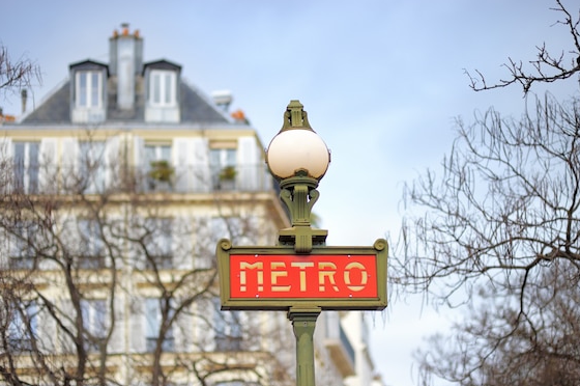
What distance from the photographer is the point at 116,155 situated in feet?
154

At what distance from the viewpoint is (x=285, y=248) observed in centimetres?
1212

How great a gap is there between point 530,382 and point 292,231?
8.64 metres

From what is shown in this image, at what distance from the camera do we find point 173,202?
48.0m

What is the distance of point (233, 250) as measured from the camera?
1205 cm

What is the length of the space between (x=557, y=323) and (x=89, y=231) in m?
15.3

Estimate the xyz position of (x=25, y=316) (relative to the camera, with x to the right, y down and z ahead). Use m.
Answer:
(-3.67, 1.72, 23.66)

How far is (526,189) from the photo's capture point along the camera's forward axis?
16756 mm

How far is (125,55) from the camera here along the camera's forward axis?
53.2 meters

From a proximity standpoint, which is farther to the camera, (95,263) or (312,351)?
(95,263)

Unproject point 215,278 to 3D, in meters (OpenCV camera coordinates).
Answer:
(-1.67, 1.93, 38.48)

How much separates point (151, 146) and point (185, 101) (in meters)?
2.57

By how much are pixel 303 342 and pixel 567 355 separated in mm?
6930

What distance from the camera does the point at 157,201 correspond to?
40264mm

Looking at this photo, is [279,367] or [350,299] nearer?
[350,299]

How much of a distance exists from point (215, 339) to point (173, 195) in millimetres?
12208

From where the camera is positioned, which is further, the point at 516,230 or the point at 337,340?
the point at 337,340

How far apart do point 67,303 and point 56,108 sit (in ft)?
45.8

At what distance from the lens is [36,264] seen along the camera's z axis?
93.4 ft

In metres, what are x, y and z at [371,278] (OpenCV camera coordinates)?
(0.58, 0.61, 12.16)

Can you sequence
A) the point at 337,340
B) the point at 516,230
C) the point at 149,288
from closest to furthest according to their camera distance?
the point at 516,230 → the point at 149,288 → the point at 337,340

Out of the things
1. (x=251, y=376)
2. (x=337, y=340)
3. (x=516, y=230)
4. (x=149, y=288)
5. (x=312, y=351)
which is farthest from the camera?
(x=337, y=340)

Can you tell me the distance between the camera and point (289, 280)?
39.6ft
